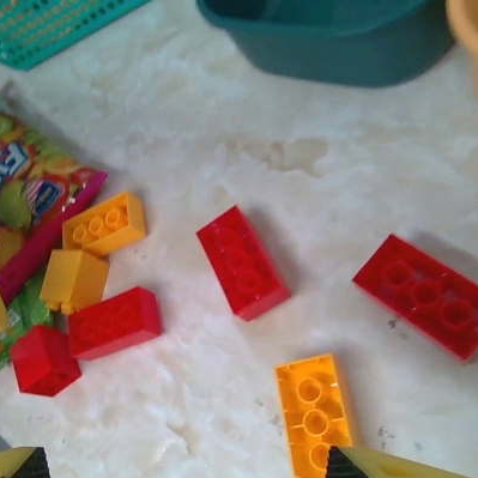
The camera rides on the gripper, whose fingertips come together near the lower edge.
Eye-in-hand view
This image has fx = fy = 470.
(1) Which way to the long orange brick located at (314, 419) from the tool tip, left or right? Tell me briefly.
Solution: Right, that's it.
(2) how far is the long orange brick located at (314, 419) in front of gripper along the direction its pointing
I need it in cm. No need to be exact. Tell me briefly.
Solution: Close to 11 cm.
